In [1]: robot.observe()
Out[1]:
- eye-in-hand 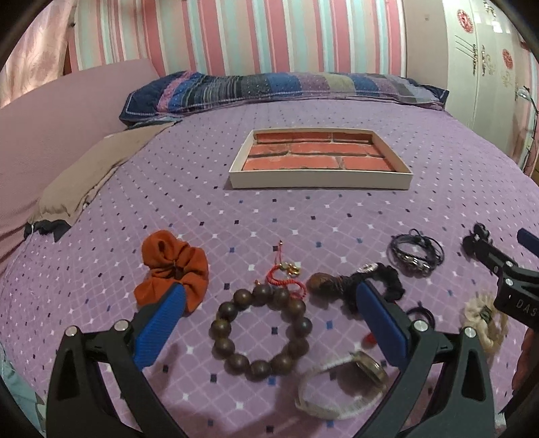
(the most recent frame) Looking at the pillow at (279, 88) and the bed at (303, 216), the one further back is the pillow.
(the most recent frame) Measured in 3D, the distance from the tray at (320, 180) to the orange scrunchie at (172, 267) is twenty-six centimetres.
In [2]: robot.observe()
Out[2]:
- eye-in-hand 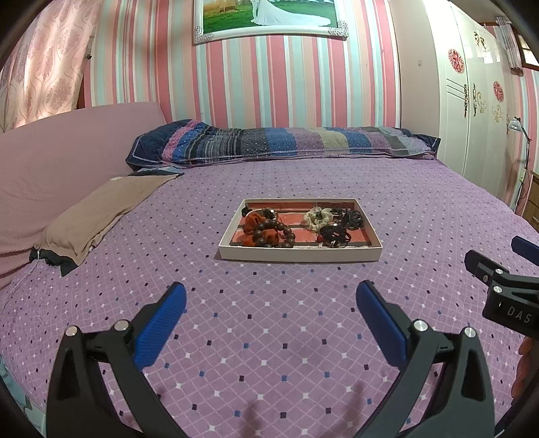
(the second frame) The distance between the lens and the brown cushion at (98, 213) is fifty-nine centimetres.
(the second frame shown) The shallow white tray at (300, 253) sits thirty-nine centimetres from the camera.
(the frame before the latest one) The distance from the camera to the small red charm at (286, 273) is twenty-three centimetres.
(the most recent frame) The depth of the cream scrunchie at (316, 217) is fifty-two centimetres.
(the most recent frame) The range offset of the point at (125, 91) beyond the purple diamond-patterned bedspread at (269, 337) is eighty-four centimetres.
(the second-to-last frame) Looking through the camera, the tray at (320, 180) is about thirty-four centimetres away.
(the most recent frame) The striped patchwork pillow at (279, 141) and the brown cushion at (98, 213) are one hundred two centimetres apart.
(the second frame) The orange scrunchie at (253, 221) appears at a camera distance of forty-five centimetres.
